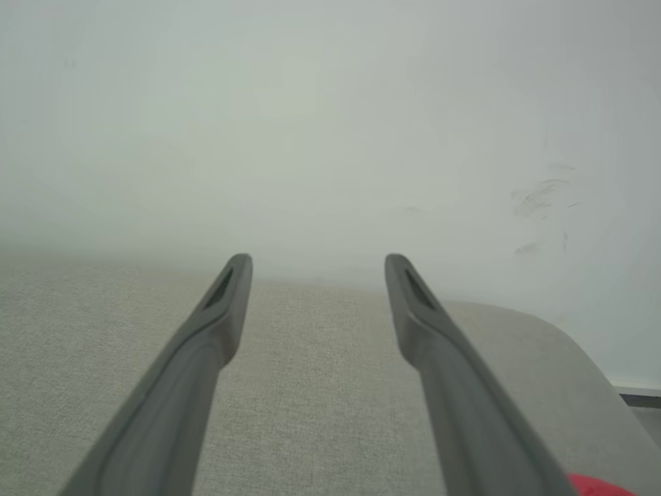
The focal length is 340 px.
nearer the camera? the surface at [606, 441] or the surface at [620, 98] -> surface at [606, 441]
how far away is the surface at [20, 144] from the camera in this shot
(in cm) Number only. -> 54
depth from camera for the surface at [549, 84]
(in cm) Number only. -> 47
